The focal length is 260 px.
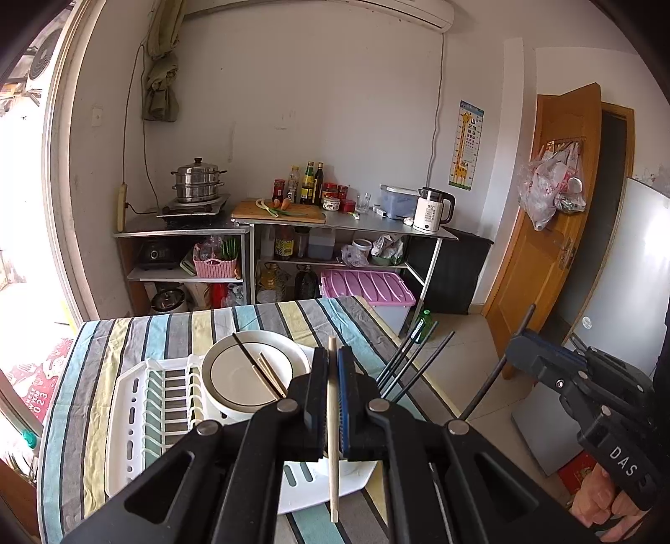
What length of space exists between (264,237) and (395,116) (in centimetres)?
113.2

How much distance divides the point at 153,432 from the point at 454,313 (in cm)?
214.9

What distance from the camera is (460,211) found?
5.771 ft

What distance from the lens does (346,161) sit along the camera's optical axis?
1447mm

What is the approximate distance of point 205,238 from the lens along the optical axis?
119.4 cm

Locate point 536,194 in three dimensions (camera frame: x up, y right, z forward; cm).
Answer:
(50.9, 112.5, 100.7)

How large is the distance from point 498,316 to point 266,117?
2.165 metres

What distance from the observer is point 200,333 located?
470 millimetres

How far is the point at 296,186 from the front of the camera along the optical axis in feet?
4.746

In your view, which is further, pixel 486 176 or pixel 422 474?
pixel 486 176

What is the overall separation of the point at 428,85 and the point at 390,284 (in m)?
1.407

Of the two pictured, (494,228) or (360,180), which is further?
(494,228)

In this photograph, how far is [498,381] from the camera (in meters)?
1.329

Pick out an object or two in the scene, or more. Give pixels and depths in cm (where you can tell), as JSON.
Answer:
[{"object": "pale wooden chopstick", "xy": [332, 435]}, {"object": "striped table", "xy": [138, 330], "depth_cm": 43.6}, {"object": "white drying rack", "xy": [138, 423], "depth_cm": 26.5}, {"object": "black chopsticks", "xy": [413, 359]}, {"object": "white bowl", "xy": [247, 376], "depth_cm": 33.9}]

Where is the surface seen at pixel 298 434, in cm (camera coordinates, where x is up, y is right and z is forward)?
(-4.6, -1.0, 7.1)

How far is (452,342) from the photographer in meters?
1.661

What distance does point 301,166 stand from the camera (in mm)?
1419

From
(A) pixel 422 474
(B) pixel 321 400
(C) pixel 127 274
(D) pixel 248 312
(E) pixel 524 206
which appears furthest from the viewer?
(E) pixel 524 206
